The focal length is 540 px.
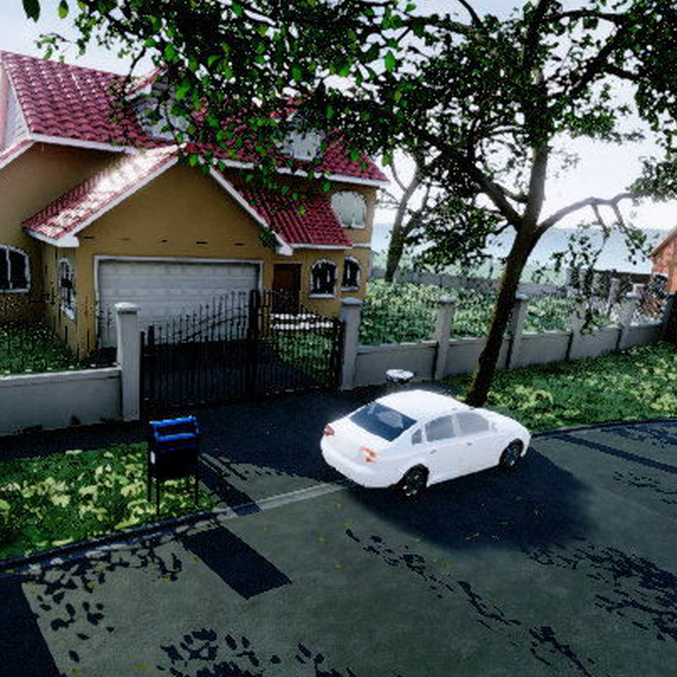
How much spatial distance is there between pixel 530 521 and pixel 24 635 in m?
7.49

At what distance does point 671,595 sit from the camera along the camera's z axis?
7.36 metres

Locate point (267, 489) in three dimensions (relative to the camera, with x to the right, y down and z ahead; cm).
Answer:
(-125, 265, 909)

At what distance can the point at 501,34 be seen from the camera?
2079 centimetres

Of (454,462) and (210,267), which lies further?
(210,267)

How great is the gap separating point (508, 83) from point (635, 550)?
8.56 meters

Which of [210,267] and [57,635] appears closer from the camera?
[57,635]

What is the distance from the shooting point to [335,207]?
2588 centimetres

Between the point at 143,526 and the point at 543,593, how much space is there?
18.5 ft

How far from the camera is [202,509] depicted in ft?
27.0

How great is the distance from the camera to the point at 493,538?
8.30 meters

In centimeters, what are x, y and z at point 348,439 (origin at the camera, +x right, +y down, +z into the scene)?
(15, 177, 917)

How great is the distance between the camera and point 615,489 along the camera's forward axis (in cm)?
1051

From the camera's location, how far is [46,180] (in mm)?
18366

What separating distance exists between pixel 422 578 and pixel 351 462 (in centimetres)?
244

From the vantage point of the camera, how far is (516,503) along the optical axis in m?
9.55

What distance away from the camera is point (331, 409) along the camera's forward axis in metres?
13.2

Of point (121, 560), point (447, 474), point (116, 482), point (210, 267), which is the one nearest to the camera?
point (121, 560)

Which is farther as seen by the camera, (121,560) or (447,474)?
(447,474)

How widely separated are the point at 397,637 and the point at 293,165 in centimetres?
578

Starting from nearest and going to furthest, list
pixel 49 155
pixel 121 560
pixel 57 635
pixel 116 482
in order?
pixel 57 635 < pixel 121 560 < pixel 116 482 < pixel 49 155

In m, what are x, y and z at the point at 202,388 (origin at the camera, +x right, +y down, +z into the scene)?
(-3.53, 1.34, 13.55)

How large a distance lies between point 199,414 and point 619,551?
8.48 m
